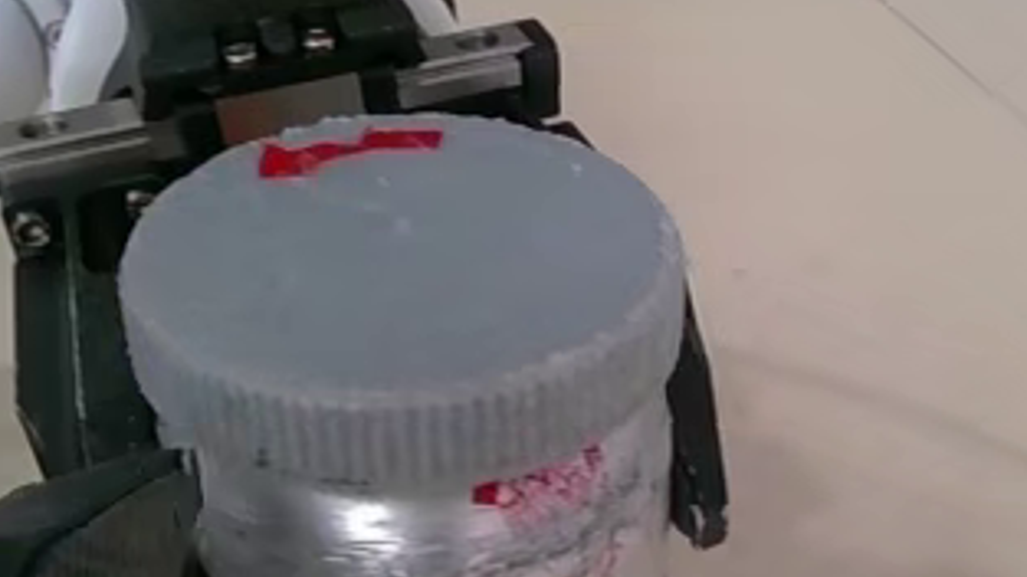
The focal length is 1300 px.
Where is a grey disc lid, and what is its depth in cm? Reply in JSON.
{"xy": [434, 296], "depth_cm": 10.1}
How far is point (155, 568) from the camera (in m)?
0.088
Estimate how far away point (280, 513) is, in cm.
9.8
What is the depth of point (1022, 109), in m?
0.411
